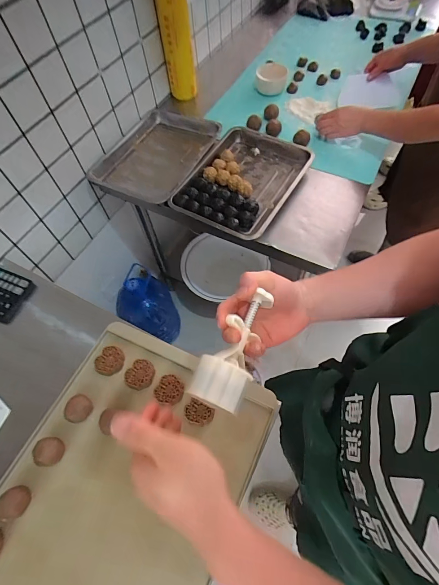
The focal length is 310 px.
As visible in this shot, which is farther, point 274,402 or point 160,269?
point 160,269

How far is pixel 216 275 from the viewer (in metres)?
1.39

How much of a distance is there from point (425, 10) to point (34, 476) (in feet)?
5.34

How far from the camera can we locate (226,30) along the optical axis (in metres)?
0.95

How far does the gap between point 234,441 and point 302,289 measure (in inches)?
12.51

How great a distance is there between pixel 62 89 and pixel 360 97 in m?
0.85

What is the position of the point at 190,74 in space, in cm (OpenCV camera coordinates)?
(-9.4, -71.5, 101.0)

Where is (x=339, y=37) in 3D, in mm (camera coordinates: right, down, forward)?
(375, -799, 963)

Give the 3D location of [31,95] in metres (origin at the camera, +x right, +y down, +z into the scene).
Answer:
(-0.431, -0.452, 0.706)

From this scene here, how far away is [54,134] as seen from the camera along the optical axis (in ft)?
2.53

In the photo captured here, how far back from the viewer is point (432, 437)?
0.23 meters

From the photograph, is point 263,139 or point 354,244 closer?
point 263,139

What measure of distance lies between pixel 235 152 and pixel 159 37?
0.40 m

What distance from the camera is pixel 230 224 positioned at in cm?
77.9

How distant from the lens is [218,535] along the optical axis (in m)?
0.24

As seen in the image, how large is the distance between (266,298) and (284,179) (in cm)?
58.6

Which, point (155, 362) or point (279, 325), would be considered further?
point (155, 362)

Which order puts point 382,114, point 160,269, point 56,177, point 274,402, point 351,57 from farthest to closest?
1. point 160,269
2. point 351,57
3. point 56,177
4. point 382,114
5. point 274,402

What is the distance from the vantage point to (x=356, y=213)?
0.80 metres

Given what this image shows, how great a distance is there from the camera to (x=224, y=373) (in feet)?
1.09

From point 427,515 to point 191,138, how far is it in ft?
3.33

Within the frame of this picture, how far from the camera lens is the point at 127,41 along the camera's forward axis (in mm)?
886

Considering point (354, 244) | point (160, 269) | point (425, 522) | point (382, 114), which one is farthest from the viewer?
point (354, 244)
